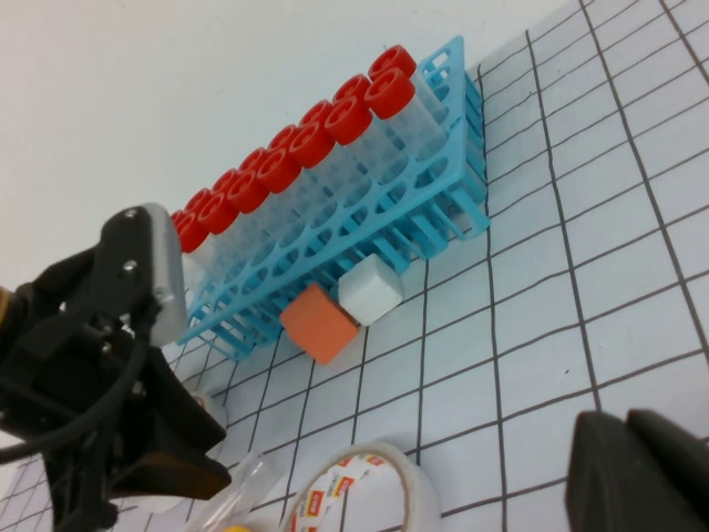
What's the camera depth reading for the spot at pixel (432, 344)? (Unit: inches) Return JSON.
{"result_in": 15.2}

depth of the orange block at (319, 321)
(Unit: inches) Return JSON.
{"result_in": 17.0}

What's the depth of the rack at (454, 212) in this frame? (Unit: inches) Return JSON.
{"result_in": 17.4}

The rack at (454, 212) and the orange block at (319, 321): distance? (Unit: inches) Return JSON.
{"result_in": 4.5}

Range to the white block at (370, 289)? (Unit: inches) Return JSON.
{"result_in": 16.7}

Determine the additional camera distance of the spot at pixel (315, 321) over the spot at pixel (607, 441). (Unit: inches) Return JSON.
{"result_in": 13.1}

